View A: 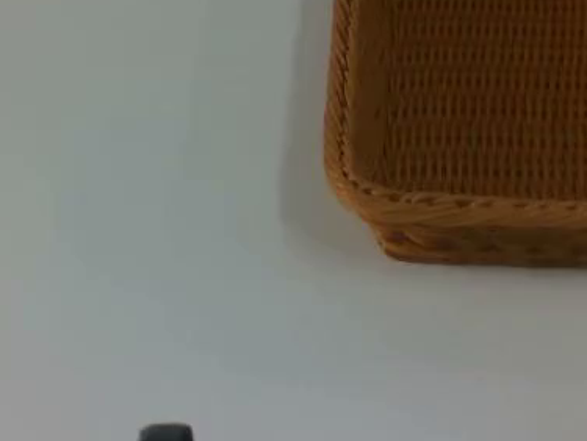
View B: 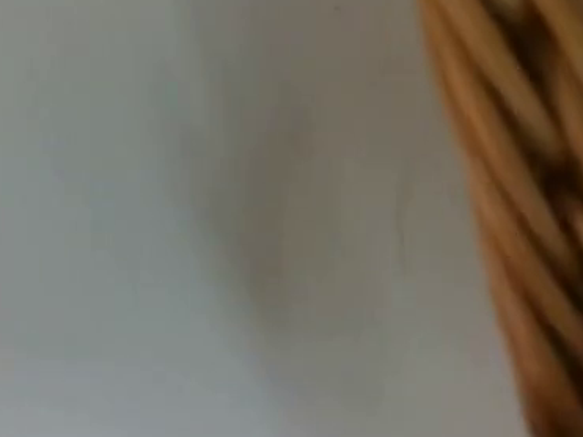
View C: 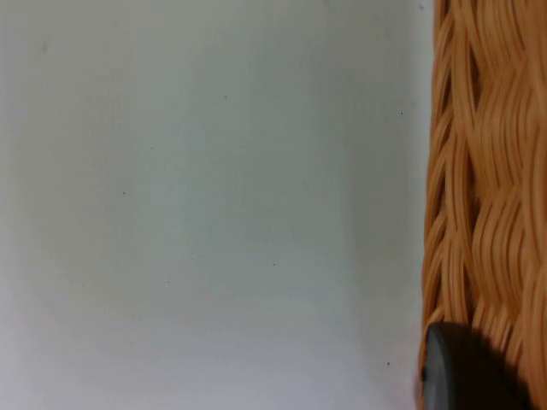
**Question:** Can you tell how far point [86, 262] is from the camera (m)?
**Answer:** 0.251 meters

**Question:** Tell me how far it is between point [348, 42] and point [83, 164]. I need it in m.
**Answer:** 0.164 meters

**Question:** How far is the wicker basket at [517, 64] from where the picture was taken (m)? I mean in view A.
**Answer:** 0.603 meters

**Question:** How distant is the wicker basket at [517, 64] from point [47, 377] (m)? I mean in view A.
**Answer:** 0.338 meters

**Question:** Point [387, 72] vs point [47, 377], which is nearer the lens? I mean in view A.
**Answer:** point [47, 377]

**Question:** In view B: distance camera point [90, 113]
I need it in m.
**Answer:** 0.167 meters

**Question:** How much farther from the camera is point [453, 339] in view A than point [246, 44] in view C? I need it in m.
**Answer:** 0.195 meters

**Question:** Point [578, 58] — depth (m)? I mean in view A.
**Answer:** 0.603 meters

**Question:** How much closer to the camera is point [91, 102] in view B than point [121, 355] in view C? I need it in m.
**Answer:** 0.091 meters

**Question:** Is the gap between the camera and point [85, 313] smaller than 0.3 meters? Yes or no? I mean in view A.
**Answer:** no

